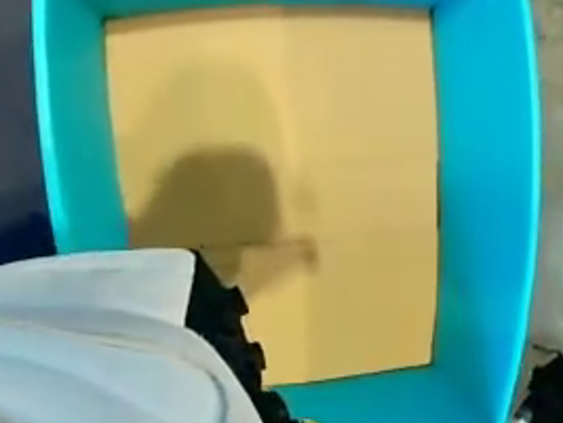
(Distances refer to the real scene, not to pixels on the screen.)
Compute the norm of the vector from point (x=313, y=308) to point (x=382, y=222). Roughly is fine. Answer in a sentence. Going straight from point (x=313, y=308) to point (x=382, y=222) covers 4 inches.
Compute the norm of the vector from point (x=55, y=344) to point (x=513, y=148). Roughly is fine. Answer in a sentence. Going straight from point (x=55, y=344) to point (x=513, y=148) covers 12 inches.
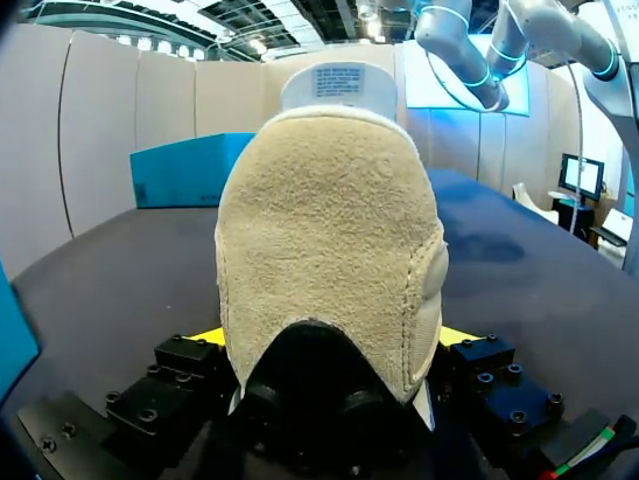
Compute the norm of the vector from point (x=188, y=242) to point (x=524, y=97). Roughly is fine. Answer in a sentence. Going straight from point (x=188, y=242) to point (x=524, y=97) covers 78 inches.
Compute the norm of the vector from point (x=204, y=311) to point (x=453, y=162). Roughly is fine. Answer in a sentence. Going straight from point (x=204, y=311) to point (x=453, y=162) covers 91 inches.
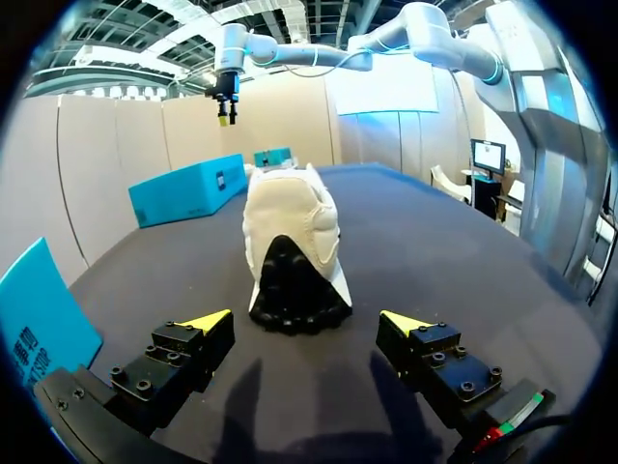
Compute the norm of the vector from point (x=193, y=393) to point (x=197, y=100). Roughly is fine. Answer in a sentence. Going straight from point (x=193, y=393) to point (x=197, y=100) covers 119 inches.
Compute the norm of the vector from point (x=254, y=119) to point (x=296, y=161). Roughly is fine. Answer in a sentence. Going straight from point (x=254, y=119) to point (x=296, y=161) covers 32 inches.
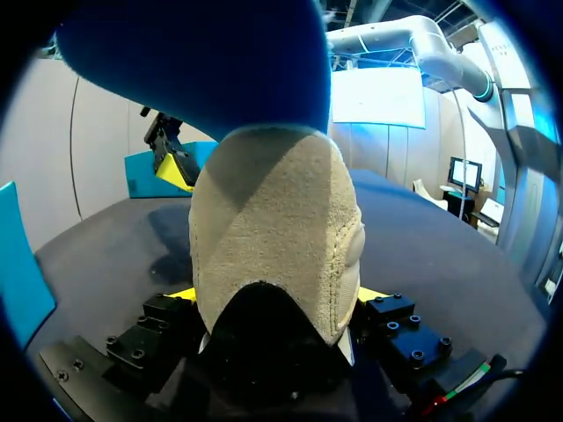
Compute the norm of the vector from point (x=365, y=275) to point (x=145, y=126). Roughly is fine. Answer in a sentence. Going straight from point (x=365, y=275) to point (x=145, y=126) covers 96 inches.
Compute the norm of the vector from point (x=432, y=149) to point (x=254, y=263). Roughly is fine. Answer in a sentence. Going straight from point (x=432, y=149) to point (x=254, y=263) covers 102 inches.
